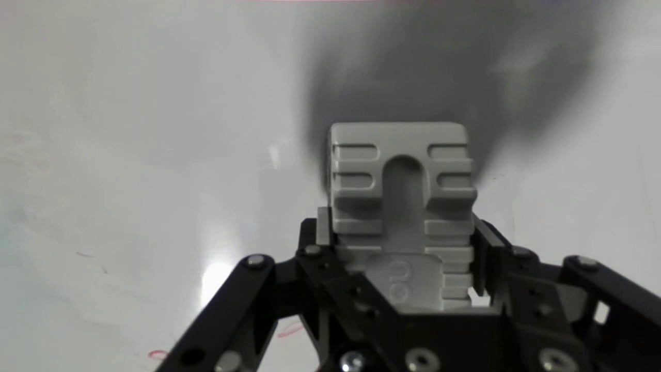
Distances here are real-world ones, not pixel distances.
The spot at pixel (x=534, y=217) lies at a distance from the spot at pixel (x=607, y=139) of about 2.1in.
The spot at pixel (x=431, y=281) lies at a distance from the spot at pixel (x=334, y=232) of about 1.6in.
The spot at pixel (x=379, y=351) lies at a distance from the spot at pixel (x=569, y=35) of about 7.1in.
